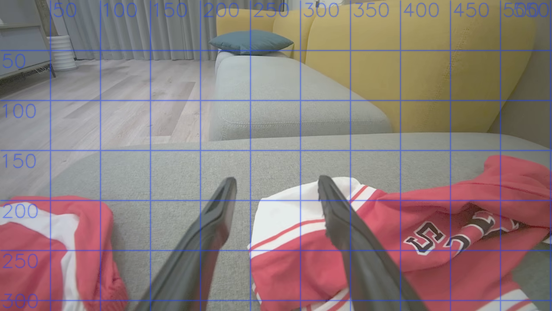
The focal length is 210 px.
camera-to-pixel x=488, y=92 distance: 57.1 cm
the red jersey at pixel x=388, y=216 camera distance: 19.7 cm
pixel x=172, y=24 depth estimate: 295.5 cm
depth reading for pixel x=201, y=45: 317.8 cm
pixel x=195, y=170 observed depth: 30.4 cm
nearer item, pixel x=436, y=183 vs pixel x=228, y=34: pixel x=436, y=183
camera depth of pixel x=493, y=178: 24.2 cm
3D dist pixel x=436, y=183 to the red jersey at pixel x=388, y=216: 15.5 cm
